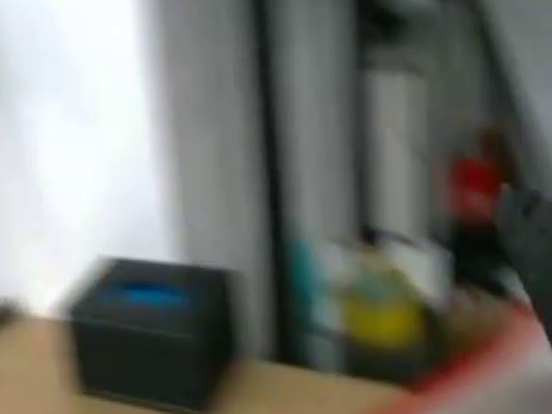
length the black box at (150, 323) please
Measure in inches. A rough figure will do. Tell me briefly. From one end to the other, the black box at (150, 323) is roughly 8 inches.
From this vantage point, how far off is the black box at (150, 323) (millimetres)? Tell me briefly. The distance between the lens and the black box at (150, 323) is 738 millimetres.
